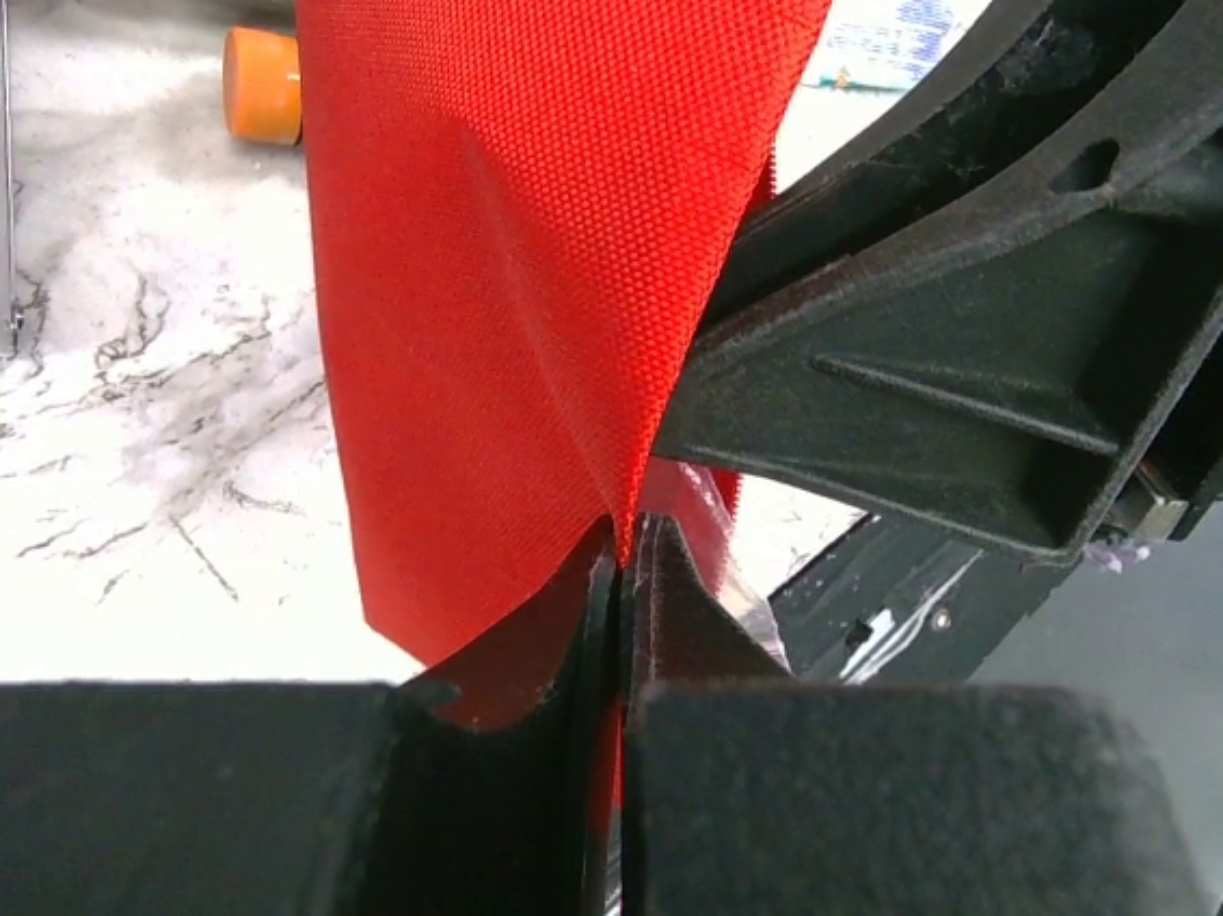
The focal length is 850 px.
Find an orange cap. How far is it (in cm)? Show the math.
Location: (262, 104)
Edge pixels: (262, 31), (262, 141)
Apparent span = 141 − 31 = 110 px
True span ≈ 2.8 cm
Depth = focal length × true span / apparent span = 850 × 2.8 / 110 = 21.6 cm
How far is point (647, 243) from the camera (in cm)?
11.2
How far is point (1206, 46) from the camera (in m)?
0.104
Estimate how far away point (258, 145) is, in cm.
25.1
